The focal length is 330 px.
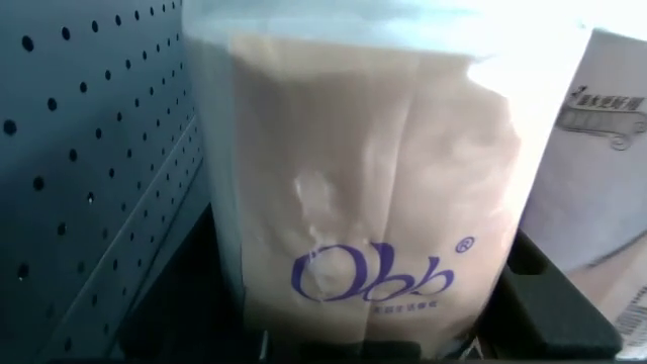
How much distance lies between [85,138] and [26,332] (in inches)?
3.63

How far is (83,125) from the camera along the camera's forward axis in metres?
0.17

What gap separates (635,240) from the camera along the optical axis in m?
0.12

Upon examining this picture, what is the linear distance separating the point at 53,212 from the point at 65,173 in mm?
20

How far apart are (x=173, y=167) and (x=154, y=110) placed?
0.198 feet

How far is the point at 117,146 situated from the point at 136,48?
0.233 feet

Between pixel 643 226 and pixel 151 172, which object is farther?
pixel 151 172

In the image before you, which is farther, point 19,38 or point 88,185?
point 88,185

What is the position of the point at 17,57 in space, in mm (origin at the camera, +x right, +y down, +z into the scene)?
(-118, -50, 127)

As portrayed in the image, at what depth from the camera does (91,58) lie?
0.17 m

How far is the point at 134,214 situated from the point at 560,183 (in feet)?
0.82

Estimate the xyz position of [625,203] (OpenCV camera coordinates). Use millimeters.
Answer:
(115, 7, 123)

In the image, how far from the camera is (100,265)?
18.6 centimetres

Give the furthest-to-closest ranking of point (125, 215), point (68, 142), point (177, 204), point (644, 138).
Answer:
point (177, 204)
point (125, 215)
point (68, 142)
point (644, 138)

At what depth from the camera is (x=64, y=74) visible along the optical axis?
153mm

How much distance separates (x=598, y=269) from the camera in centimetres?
13.6

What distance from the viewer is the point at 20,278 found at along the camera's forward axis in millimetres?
133

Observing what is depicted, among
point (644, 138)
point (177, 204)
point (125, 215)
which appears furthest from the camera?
point (177, 204)

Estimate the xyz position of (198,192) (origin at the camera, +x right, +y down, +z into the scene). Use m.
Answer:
(-0.127, 0.006, 0.338)

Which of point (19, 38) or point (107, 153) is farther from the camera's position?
point (107, 153)

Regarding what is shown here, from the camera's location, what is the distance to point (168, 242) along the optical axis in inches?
10.97

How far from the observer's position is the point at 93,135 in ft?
0.58

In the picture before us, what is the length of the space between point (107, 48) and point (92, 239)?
0.11 metres
